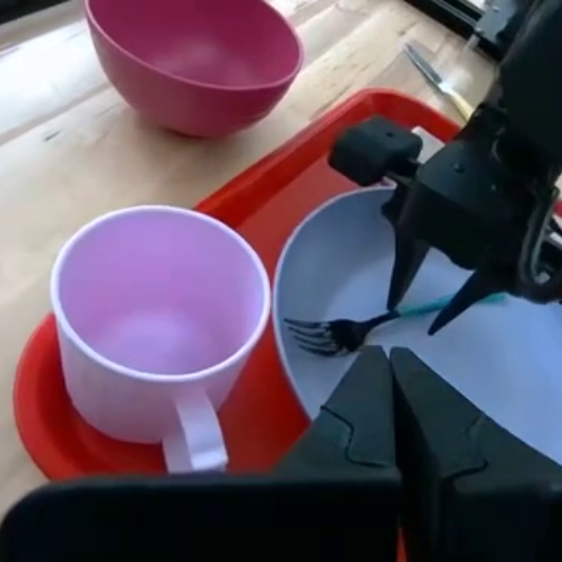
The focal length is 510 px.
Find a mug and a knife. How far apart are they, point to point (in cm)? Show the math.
Mug: at (162, 295), depth ≈ 27.0 cm
Knife: at (441, 85), depth ≈ 59.1 cm
Offset across the image ≈ 31.7 cm
Depth offset = 59.1 − 27.0 = 32.1 cm
Straight-line distance = √(offset across the image² + depth offset²) = √(31.7² + 32.1²) = 45.1 cm
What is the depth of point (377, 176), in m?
0.302
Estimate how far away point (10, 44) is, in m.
0.384
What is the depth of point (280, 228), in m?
0.373
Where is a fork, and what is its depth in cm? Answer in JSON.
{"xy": [333, 338], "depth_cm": 31.7}
